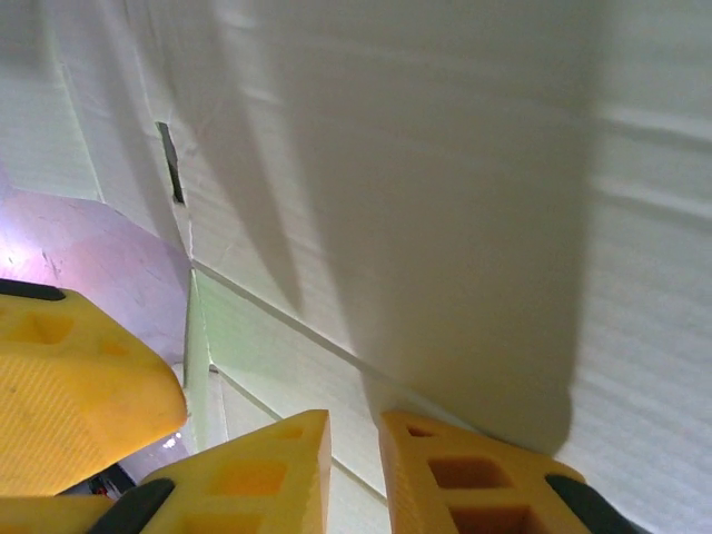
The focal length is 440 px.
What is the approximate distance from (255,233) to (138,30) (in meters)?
0.051

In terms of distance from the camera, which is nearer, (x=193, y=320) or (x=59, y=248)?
(x=193, y=320)

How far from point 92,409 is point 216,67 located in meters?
0.071

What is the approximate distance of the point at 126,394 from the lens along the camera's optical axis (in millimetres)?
85

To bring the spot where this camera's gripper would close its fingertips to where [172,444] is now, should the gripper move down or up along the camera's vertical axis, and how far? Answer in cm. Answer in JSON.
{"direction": "down", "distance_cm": 5.4}

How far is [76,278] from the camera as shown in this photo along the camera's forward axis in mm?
208

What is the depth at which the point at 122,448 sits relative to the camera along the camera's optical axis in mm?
90

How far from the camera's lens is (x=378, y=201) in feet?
0.237

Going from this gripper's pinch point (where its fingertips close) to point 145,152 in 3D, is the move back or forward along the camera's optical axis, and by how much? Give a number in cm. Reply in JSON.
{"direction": "forward", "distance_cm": 2.1}

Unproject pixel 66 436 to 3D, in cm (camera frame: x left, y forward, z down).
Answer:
(5.8, 8.8, 3.4)

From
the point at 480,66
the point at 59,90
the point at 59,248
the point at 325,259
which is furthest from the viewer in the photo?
the point at 59,248

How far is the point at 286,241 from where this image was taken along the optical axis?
0.092 m

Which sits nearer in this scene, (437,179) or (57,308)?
(437,179)

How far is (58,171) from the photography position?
14.6 cm

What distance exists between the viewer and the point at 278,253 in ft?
0.313

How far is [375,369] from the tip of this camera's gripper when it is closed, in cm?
1.5

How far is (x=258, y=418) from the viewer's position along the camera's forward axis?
0.451 ft

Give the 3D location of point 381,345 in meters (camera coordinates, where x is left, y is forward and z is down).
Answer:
(-0.006, 0.086, 0.015)

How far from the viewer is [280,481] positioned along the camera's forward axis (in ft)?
0.232

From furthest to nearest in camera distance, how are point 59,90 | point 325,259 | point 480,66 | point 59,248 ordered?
1. point 59,248
2. point 59,90
3. point 325,259
4. point 480,66

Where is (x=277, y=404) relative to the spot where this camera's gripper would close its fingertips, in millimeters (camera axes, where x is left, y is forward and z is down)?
(23, 32, 4)

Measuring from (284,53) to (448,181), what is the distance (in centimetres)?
3.5

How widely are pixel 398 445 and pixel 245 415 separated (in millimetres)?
84

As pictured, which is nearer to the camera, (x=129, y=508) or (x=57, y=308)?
(x=129, y=508)

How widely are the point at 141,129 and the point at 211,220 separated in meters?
0.030

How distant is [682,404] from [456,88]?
0.162 feet

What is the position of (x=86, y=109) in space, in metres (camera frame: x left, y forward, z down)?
(0.077, 0.126, -0.046)
